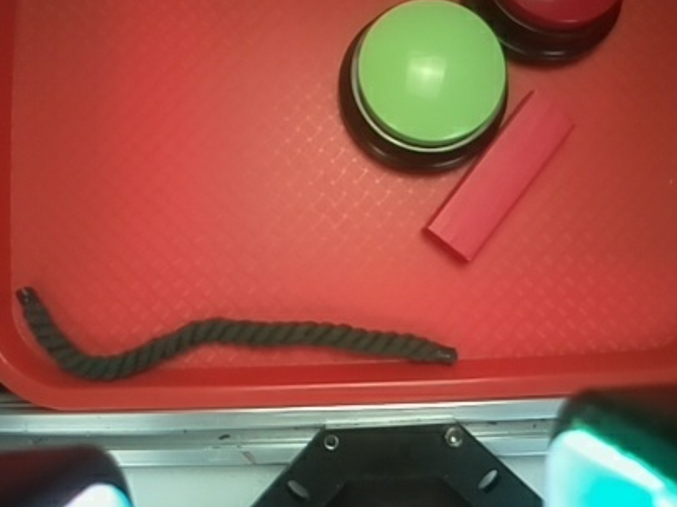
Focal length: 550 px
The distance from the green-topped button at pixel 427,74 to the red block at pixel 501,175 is 2.6 inches.
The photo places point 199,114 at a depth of 12.3 inches.
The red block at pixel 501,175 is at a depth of 11.6 inches.
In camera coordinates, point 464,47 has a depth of 10.8 inches.
